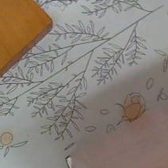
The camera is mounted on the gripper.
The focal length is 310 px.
Distance, the surface at (13, 160) to the surface at (50, 123)? Answer in millimetres. Roughly is fine. -> ~35 mm
Roughly how far is the surface at (70, 153) from the surface at (113, 5) in the actual scene? Answer in millimetres. Roughly is fine. -> ~111 mm
how far is the surface at (118, 143) from the surface at (55, 115) in real life
Answer in millimetres. Roughly is fine. -> ~48 mm
